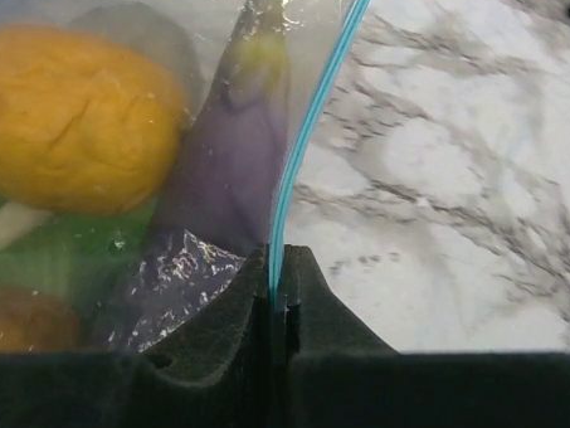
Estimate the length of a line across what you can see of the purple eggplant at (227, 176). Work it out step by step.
Physical span ≈ 3.4 cm
Endpoints: (179, 153), (272, 198)
Span in pixels = √((272 - 179)² + (198 - 153)²) = 103 px
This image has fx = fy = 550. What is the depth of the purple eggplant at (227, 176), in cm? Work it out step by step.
Depth = focal length · physical span / span in pixels = 550 · 3.4 / 103 = 18.2 cm
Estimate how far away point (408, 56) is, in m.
0.329
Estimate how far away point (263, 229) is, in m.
0.170
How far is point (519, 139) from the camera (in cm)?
34.2
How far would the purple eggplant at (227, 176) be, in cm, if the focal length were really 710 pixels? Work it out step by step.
Depth = focal length · physical span / span in pixels = 710 · 3.4 / 103 = 23.4 cm
